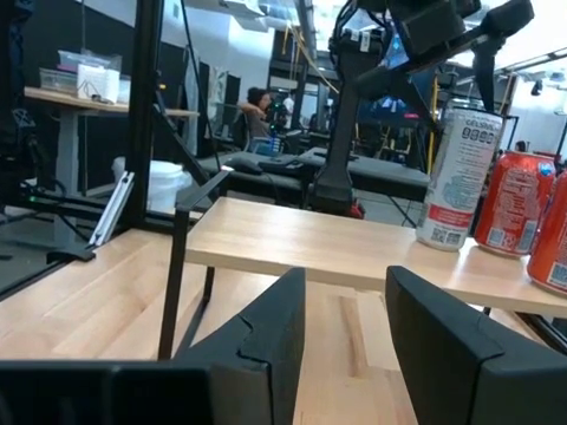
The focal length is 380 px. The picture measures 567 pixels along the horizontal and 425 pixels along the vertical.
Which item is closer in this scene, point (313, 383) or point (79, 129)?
point (313, 383)

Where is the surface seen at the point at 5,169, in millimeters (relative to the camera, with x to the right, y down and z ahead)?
(-517, -80, 753)

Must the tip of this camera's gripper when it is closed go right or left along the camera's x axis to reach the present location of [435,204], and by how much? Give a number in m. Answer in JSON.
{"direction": "right", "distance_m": 0.153}

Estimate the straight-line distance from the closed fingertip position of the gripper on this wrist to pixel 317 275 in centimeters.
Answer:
20.7

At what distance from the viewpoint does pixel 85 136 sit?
2.490 metres

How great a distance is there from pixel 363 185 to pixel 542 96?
4111 mm

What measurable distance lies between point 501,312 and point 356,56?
506 mm

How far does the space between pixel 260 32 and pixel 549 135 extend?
3419mm

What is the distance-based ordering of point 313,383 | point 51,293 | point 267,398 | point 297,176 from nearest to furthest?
point 267,398 → point 313,383 → point 51,293 → point 297,176

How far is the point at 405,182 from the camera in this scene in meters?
1.098

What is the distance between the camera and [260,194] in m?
1.139

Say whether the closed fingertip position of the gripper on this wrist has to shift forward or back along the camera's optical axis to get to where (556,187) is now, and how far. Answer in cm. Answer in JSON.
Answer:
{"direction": "forward", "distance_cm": 22.5}

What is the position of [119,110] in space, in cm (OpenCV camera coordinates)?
(-83.5, -52.5, 203.6)

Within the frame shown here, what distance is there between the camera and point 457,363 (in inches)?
2.48

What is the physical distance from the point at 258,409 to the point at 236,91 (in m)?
4.546

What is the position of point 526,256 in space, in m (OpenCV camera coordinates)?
(0.269, 0.049, 0.401)

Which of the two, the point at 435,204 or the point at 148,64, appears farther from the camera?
the point at 148,64

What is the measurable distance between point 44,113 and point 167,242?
6.423 feet

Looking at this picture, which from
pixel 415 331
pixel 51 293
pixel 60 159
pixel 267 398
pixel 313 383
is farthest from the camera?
pixel 60 159

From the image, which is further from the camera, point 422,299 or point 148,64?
point 148,64

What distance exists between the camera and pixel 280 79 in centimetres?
424.2

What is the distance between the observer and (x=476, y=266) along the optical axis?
381 mm

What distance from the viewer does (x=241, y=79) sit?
14.160ft

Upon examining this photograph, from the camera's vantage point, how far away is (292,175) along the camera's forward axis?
117.1cm

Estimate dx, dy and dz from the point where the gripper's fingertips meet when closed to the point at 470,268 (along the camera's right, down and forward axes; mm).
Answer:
(169, 37, 261)

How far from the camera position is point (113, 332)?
43.0 centimetres

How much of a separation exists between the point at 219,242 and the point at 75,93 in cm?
214.5
